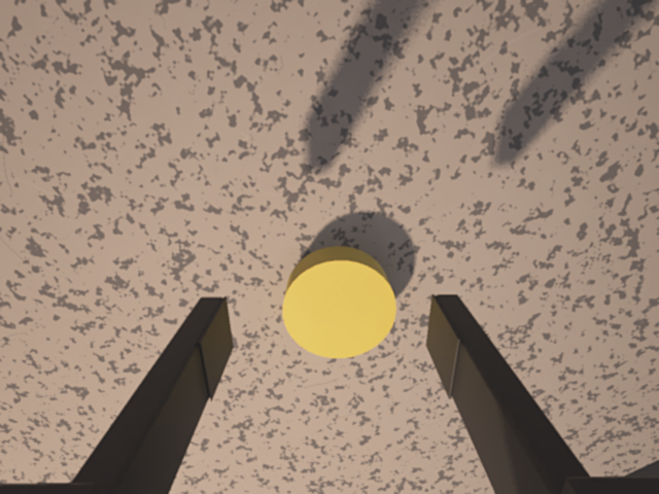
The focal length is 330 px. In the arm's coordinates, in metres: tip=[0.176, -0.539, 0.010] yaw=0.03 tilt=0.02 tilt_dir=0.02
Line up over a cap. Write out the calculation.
Cap: at (338, 303)
Where the gripper would land: (327, 275)
Offset right in the picture ≈ 0.005 m
Offset up in the picture ≈ -0.015 m
Picture right, in the arm's axes = (cos(yaw), sin(yaw)) = (cos(0.03), sin(0.03)) = (1.000, 0.030)
Picture up, in the arm's axes = (-sin(yaw), cos(yaw)) = (-0.030, 1.000)
Move = offset right × picture right + offset up × picture up = 0.005 × (1.000, 0.030) + (-0.015) × (-0.030, 1.000) = (0.005, -0.015) m
New position = tip + move = (0.176, -0.539) + (0.005, -0.015) = (0.181, -0.554) m
Length of the move = √(0.005² + (-0.015)²) = 0.016 m
Lined up before moving (within 0.02 m)? 0.016 < 0.02, so yes
